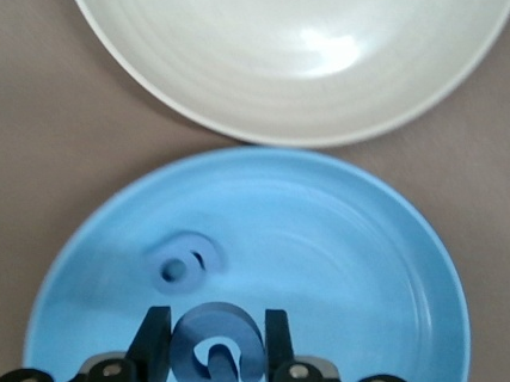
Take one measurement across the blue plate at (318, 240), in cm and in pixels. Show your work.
Real size ≈ 17.2 cm
Edge pixels: (57, 257), (461, 288)
Size in the image = √((461 - 57)² + (288 - 257)²) = 405 px
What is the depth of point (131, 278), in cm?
20.9
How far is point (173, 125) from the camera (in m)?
0.211
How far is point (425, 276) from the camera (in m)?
0.211
